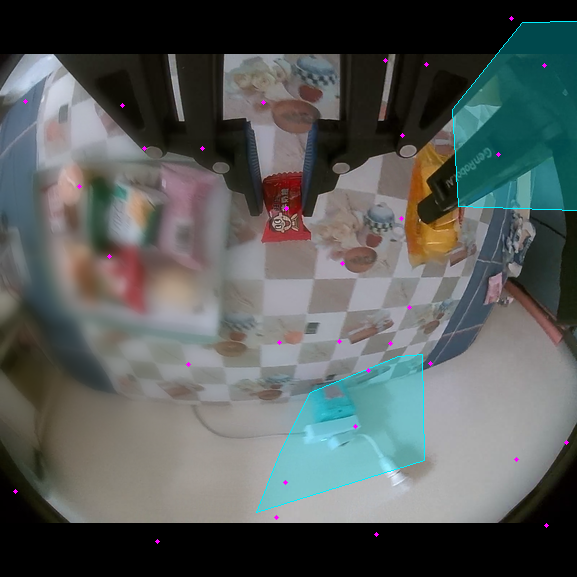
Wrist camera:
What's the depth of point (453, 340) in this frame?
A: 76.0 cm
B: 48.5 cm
B
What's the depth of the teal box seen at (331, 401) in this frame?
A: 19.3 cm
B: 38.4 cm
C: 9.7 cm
B
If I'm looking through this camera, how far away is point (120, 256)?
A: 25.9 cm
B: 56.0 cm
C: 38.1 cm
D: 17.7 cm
D
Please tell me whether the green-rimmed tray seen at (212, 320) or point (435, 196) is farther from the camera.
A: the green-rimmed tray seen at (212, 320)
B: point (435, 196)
A
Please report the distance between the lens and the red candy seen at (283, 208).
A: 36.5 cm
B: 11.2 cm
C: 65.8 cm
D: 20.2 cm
B
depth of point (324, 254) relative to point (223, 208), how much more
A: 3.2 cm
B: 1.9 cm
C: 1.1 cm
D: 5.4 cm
D
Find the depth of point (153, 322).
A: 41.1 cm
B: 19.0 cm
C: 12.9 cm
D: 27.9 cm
D
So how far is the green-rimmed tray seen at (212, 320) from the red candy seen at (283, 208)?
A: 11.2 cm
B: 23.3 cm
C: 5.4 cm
B
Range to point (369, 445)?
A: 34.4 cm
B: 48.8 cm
A
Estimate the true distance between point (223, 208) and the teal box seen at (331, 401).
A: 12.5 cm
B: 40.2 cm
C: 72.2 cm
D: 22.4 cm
B
